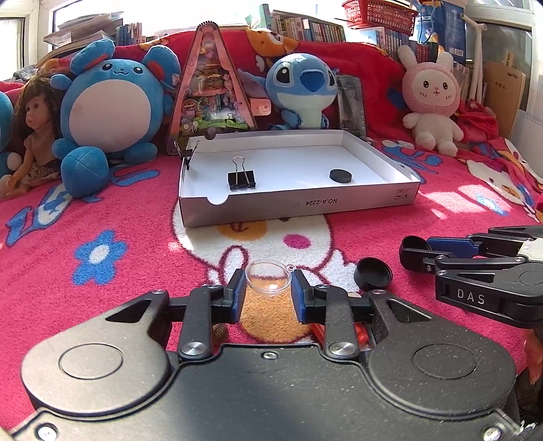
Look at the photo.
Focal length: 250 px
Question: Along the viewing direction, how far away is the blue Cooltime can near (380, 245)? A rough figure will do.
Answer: This photo doesn't show any blue Cooltime can.

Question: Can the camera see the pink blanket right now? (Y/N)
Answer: Y.

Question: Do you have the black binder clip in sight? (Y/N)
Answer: Y.

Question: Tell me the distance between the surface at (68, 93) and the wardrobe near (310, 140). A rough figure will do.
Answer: I can't find the wardrobe in this picture.

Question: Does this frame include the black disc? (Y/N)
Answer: Y.

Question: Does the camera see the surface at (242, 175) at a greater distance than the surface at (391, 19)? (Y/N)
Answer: N.

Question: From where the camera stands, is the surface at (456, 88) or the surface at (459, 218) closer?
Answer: Between the surface at (456, 88) and the surface at (459, 218), the one more in the foreground is the surface at (459, 218).

